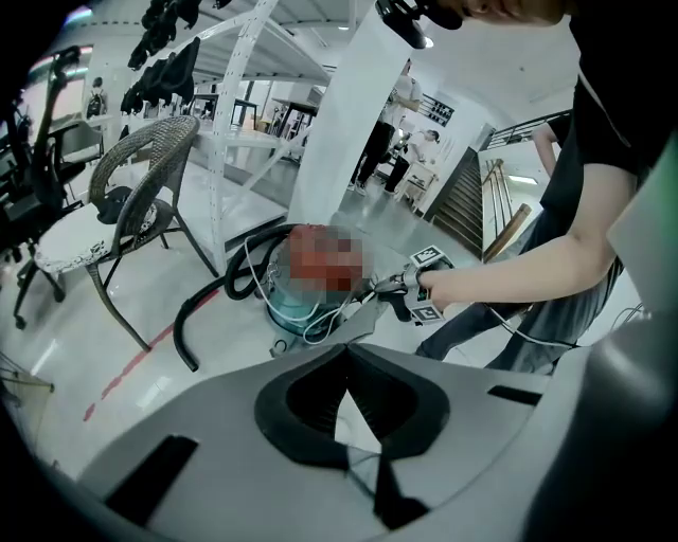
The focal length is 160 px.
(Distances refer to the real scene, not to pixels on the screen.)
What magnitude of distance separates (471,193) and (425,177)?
1.693 m

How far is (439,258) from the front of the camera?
0.981 ft

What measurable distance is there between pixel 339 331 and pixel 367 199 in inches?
66.37

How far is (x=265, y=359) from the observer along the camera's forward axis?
0.542 metres

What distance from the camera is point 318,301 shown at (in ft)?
1.440

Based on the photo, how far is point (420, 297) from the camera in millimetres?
288

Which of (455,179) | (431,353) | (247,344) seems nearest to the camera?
(247,344)

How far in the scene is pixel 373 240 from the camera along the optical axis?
1.003 metres

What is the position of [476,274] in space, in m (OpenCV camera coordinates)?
(0.241, 0.010, 0.239)

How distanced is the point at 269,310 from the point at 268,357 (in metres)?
0.186

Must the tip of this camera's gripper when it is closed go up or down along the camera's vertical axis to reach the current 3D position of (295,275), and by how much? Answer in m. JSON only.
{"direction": "up", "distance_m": 0.036}

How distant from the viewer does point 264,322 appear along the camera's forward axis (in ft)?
2.120

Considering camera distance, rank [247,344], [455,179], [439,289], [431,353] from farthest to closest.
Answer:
[455,179]
[431,353]
[247,344]
[439,289]

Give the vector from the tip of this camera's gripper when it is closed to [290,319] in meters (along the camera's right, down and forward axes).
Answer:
(-0.179, 0.115, 0.406)

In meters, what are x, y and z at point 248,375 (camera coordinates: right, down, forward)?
(-0.045, 0.051, 0.062)

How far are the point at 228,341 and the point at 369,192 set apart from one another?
224.8 cm

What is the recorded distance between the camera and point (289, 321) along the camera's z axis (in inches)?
20.91

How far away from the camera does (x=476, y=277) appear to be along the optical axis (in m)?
0.237

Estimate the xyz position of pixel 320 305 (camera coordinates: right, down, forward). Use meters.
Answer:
(-0.060, 0.103, 0.447)

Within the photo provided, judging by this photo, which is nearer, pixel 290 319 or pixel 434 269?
pixel 434 269

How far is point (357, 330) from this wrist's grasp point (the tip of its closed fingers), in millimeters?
336

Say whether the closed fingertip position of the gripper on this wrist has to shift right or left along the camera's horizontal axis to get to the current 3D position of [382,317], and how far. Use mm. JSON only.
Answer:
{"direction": "right", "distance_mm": 239}

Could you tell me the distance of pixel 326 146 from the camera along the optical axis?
2.135ft

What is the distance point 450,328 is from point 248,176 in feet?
5.282

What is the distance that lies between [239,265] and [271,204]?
675 millimetres

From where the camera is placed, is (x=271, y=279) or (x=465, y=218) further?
(x=465, y=218)

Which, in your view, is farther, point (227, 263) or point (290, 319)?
point (227, 263)
